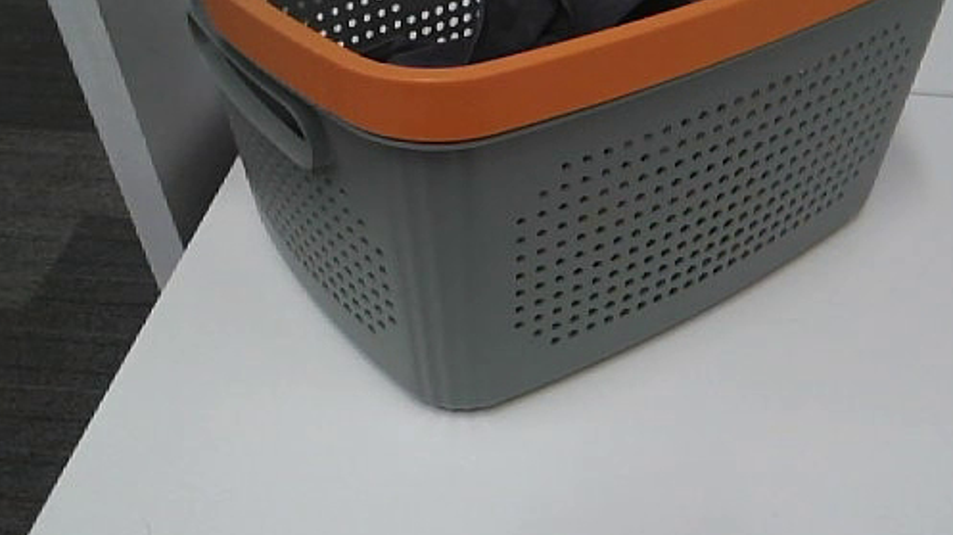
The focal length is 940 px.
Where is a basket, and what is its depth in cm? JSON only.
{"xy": [704, 232], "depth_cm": 46.9}
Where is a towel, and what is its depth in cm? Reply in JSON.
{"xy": [555, 18], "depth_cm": 56.2}
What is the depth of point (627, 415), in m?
0.480
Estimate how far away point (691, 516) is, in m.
0.439
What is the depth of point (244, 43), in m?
0.372
